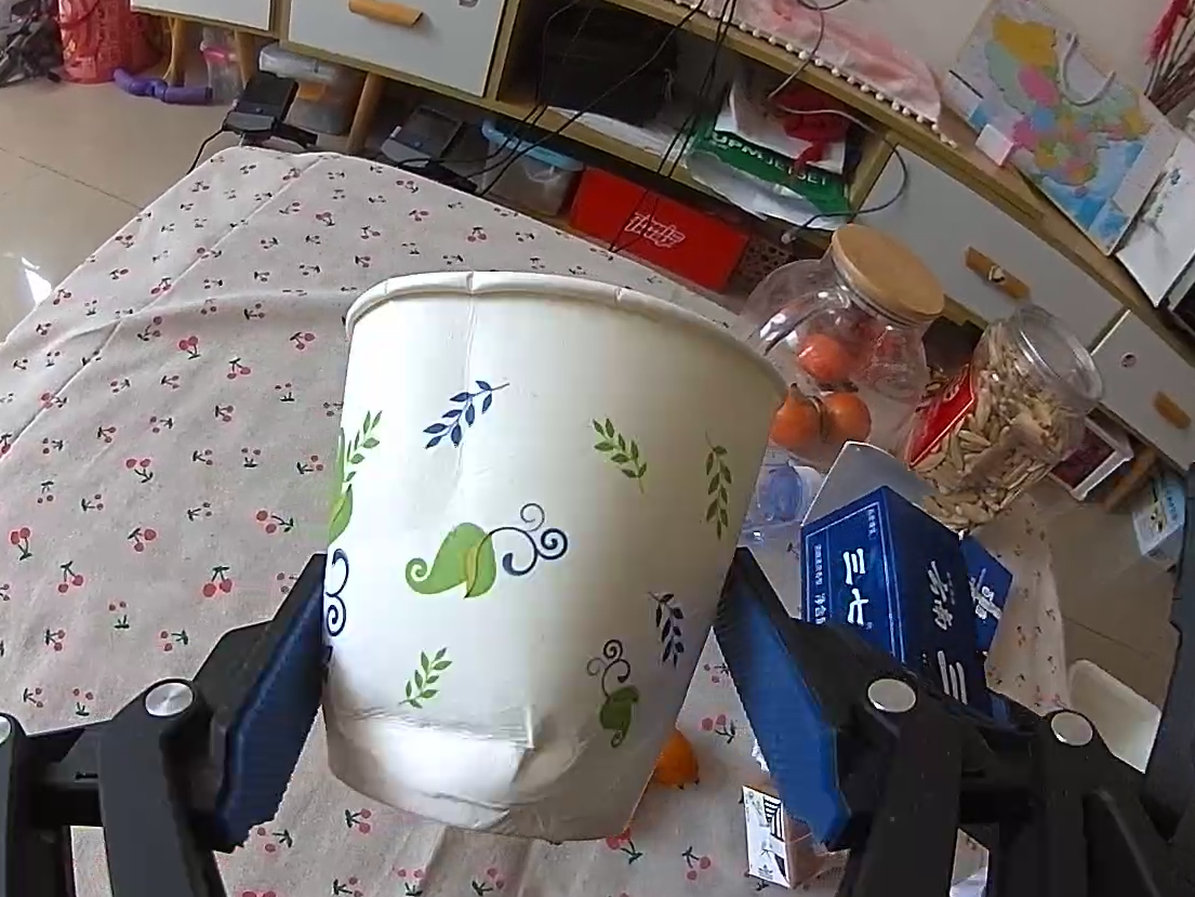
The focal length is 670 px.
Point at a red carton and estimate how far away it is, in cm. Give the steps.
Location: (649, 227)
Edge pixels: (575, 194), (735, 263)
Size in the image = sqrt((735 - 575)^2 + (263 - 194)^2) = 174 px
True size ≈ 28.2 cm
Depth = focal length * true size / size in the image = 670 * 28.2 / 174 = 108.6 cm
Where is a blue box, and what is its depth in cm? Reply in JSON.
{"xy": [883, 569], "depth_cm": 19.8}
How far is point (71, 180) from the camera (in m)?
0.946
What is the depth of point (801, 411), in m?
0.401
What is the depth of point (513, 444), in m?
0.090
